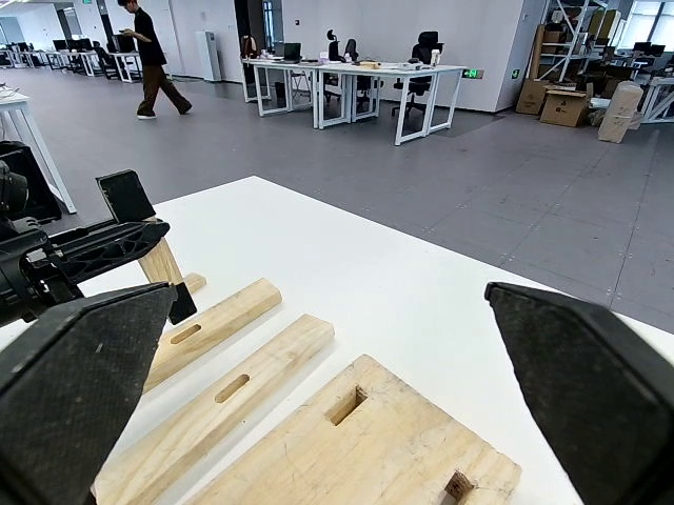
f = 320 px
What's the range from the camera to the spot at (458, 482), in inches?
Around 7.8 in
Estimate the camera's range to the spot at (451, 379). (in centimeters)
Around 27.9 cm
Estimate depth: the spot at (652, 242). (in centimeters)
Around 175.8 cm
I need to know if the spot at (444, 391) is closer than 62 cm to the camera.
Yes
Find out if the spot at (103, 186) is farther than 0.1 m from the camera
Yes
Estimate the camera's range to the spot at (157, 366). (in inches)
Around 10.8 in
